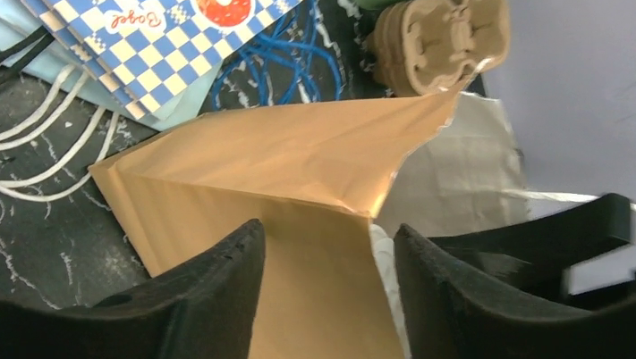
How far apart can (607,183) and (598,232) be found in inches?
24.12

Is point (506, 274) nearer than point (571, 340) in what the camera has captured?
No

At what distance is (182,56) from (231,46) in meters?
0.039

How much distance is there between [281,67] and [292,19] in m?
0.054

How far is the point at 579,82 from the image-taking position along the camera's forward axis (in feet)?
1.902

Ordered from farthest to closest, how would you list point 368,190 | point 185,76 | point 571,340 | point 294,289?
point 185,76, point 294,289, point 368,190, point 571,340

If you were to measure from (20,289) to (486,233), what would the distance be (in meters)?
0.336

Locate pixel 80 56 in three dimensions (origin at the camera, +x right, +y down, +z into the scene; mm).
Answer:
(-154, -80, 254)

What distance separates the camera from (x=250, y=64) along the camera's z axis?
0.392 m

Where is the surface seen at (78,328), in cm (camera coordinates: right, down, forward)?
(-2.8, 1.7, 4.6)

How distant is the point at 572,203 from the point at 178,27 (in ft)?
2.401

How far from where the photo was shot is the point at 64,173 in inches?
12.19

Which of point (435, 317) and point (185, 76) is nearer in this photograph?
point (435, 317)

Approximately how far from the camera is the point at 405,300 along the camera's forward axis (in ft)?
0.401

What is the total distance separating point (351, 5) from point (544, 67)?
0.359 m

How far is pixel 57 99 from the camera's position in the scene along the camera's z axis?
0.962 feet

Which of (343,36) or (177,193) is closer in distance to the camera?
(177,193)

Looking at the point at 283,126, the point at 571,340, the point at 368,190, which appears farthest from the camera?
the point at 283,126

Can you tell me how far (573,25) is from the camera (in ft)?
1.791

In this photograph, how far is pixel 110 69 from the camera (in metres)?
0.254

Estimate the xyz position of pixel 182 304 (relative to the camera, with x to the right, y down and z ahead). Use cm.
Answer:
(-2.4, 2.2, 7.0)

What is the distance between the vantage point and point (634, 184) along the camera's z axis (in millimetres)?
598

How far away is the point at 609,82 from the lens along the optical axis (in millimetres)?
549
